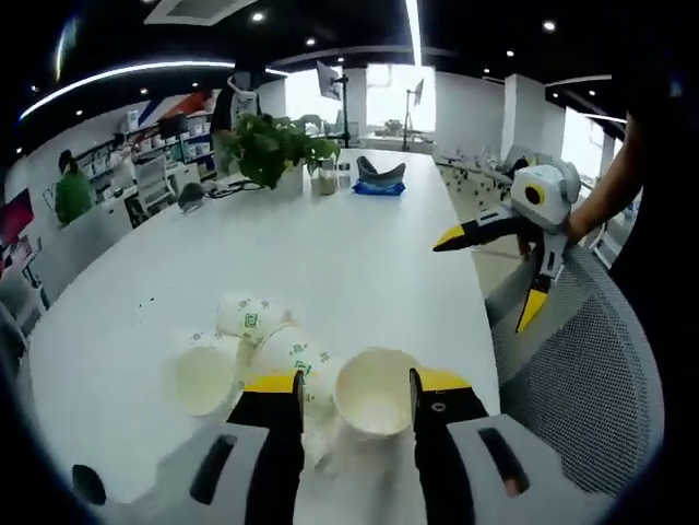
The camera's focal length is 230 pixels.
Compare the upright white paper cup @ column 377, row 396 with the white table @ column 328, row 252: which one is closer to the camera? upright white paper cup
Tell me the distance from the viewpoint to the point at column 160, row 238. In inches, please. 21.6
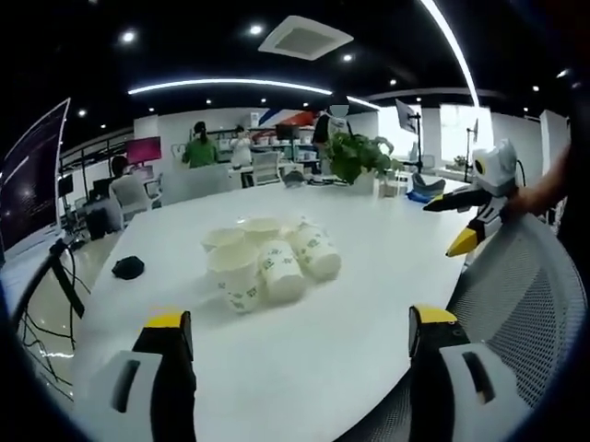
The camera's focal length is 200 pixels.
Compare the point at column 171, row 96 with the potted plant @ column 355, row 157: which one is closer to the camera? potted plant @ column 355, row 157
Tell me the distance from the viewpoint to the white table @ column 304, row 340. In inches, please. 8.1
